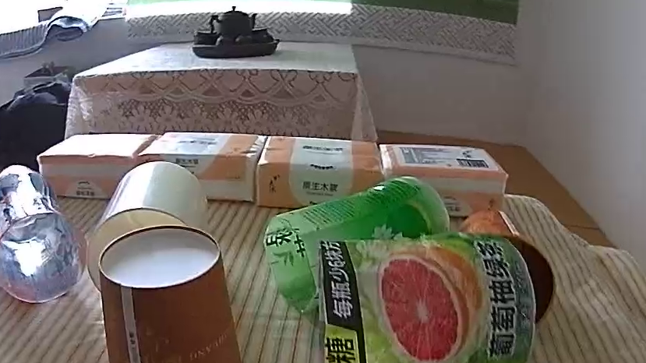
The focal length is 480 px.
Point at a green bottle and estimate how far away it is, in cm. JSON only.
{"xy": [404, 207], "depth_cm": 30.4}
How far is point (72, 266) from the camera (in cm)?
31.3
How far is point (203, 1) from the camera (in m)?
1.599
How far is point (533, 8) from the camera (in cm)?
141.8
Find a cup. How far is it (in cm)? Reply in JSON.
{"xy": [174, 358], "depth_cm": 19.2}
